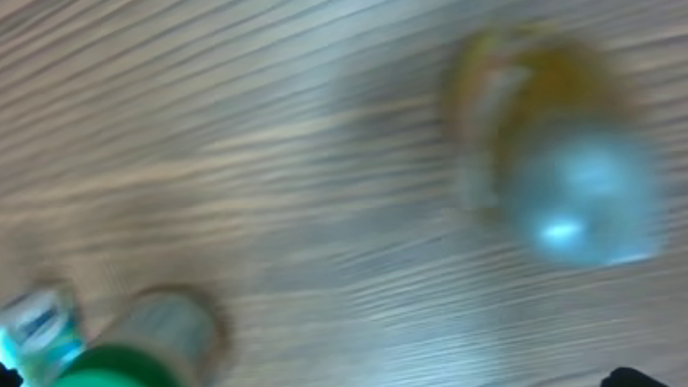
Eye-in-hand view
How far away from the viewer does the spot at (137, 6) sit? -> 0.280 m.
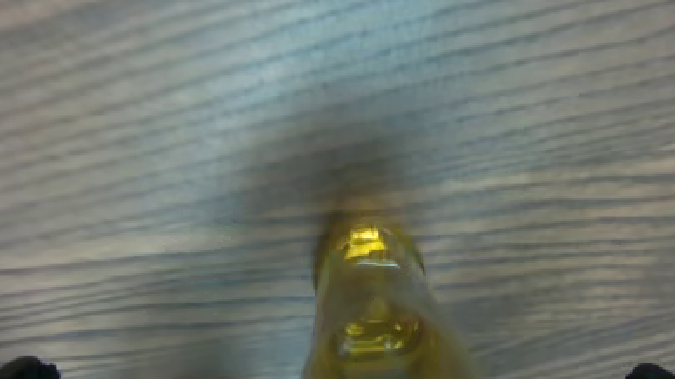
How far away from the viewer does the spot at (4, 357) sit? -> 0.247 m.
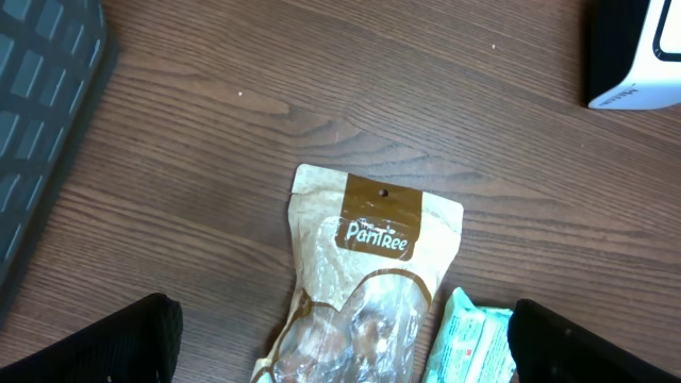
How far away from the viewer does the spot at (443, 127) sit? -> 0.319 m.
